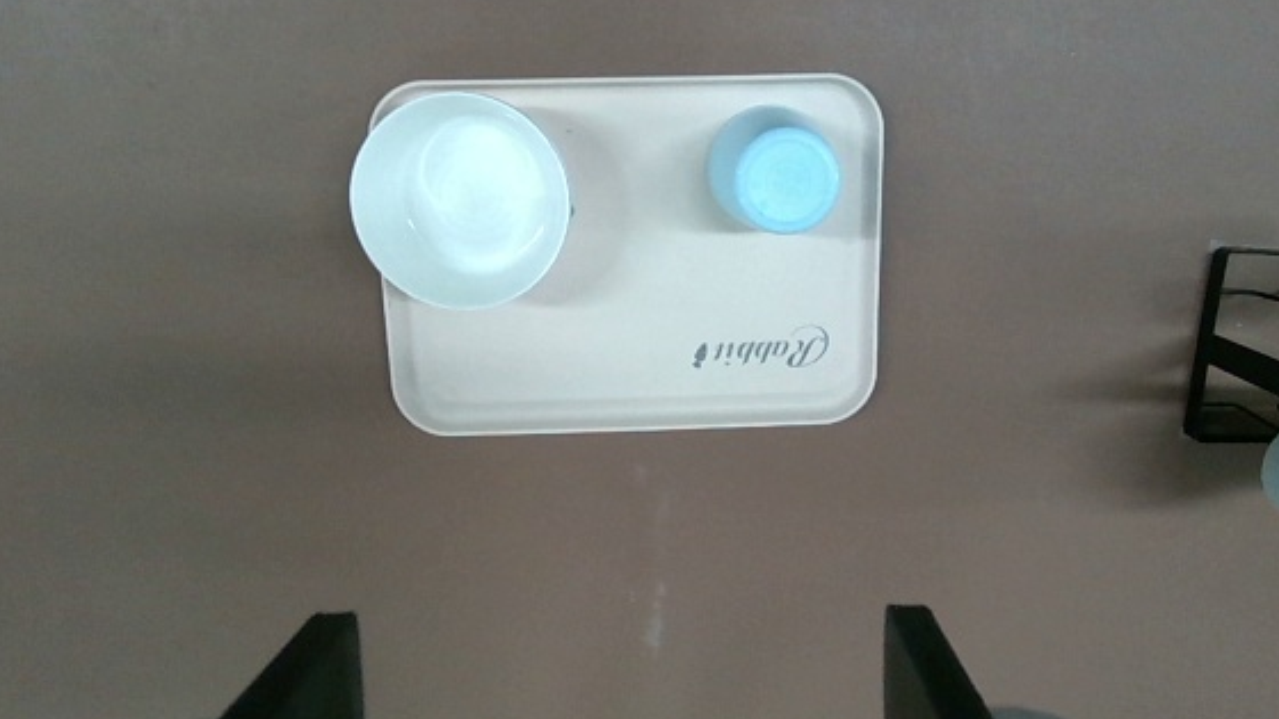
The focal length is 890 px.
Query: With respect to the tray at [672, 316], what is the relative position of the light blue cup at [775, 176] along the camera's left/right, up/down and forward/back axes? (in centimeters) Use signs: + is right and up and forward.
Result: +5.4, +7.5, -10.4
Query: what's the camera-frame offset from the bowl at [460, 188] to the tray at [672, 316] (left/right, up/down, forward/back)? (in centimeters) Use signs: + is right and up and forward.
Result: +12.6, -7.7, +3.6
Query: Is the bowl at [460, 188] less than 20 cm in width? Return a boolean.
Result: true
